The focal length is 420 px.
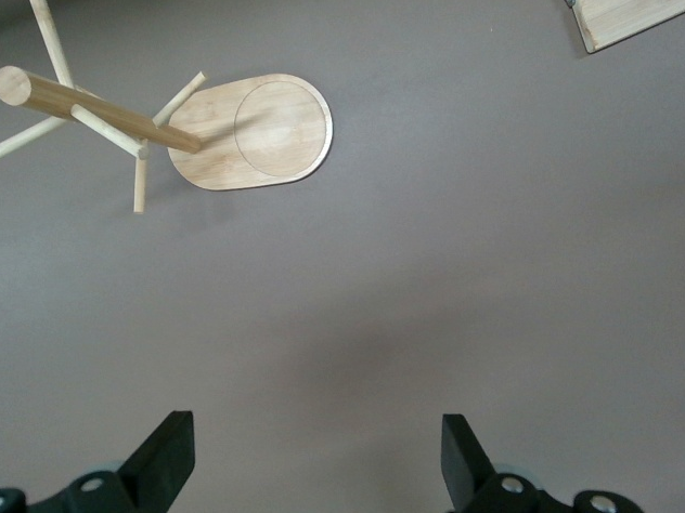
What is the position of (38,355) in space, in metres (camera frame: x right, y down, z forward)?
(-0.442, 0.144, 0.606)

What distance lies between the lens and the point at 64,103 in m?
0.300

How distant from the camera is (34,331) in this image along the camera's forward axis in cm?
60.2

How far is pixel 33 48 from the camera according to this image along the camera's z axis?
550 millimetres

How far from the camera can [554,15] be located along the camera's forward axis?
0.516 m

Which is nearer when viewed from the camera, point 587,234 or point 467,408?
point 587,234

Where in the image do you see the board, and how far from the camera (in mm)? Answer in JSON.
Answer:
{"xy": [624, 20], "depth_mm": 499}

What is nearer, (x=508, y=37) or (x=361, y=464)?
(x=508, y=37)

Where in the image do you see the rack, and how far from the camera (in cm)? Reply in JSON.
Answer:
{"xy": [249, 133], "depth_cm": 54.6}

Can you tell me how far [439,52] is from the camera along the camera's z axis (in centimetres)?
52.8

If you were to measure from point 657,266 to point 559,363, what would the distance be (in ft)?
0.589

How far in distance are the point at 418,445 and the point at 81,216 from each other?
571mm

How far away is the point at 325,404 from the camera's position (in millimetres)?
594

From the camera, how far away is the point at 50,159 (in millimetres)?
569

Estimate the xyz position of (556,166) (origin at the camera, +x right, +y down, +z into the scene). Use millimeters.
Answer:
(276, -117, 538)

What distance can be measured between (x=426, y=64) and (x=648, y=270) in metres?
0.398

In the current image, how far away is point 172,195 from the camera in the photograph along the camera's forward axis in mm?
568

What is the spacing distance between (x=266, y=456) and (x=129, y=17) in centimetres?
62.5
